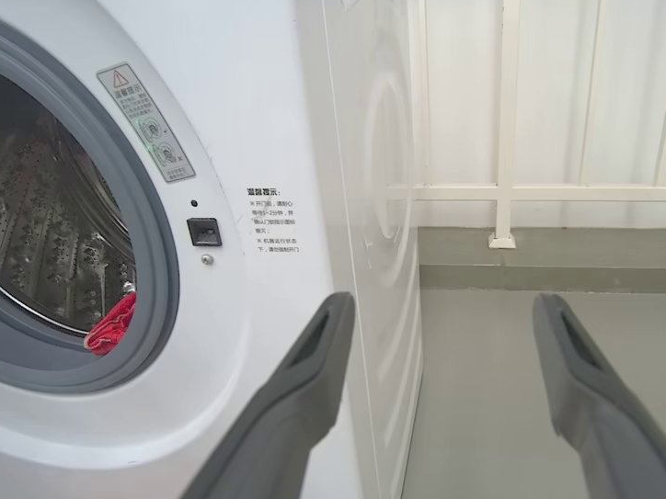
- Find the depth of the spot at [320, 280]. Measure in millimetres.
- 337 mm.
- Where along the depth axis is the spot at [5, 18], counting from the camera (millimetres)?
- 348 mm.
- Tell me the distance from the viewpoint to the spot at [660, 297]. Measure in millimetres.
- 1018 mm.
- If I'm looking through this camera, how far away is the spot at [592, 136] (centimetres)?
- 115.7 cm.
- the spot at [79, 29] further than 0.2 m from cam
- Yes.
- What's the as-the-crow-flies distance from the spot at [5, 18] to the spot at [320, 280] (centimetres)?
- 27.4 cm.
